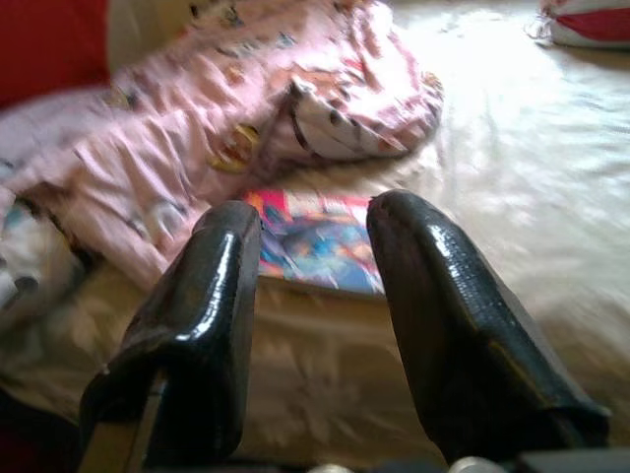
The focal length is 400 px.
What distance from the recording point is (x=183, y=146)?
496mm

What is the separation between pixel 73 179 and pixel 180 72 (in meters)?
0.515

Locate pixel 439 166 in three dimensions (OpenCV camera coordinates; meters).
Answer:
(0.170, -0.094, 0.547)

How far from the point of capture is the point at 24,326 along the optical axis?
0.417 m

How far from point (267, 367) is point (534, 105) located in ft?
2.001

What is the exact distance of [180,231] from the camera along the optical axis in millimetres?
441

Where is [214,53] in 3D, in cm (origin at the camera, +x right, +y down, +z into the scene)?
(-25.1, -44.1, 96.3)

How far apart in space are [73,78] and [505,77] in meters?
0.862

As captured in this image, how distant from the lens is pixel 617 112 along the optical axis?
0.627 m

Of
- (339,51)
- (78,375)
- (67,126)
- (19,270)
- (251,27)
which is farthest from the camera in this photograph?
(251,27)

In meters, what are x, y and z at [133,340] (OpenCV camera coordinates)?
(-0.029, 0.017, 0.062)

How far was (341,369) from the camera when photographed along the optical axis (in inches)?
14.66

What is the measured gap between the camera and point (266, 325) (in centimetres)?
39.0

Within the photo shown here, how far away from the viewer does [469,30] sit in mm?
1021

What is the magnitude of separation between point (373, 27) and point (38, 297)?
2.890ft

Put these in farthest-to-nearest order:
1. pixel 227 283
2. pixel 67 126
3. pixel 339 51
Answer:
pixel 339 51, pixel 67 126, pixel 227 283

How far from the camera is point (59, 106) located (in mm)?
736

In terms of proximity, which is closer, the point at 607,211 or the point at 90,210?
the point at 90,210

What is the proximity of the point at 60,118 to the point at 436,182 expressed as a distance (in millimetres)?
648

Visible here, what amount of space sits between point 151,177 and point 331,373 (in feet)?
0.960

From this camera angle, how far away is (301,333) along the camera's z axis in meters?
0.381

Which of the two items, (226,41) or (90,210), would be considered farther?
(226,41)

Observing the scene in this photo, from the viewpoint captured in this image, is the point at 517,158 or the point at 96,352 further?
the point at 517,158
